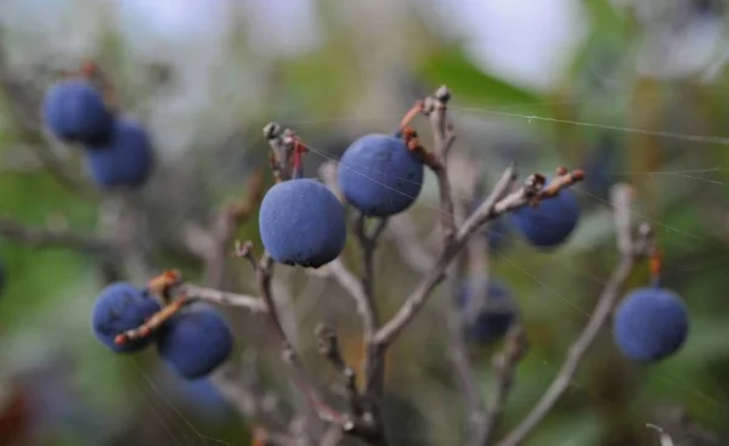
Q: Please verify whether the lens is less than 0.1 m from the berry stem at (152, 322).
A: no
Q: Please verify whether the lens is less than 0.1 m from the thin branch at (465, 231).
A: no
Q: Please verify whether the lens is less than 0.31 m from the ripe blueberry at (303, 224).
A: yes
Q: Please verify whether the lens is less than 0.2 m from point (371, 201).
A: yes
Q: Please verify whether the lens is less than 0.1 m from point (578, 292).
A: no
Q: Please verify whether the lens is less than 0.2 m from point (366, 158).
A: yes
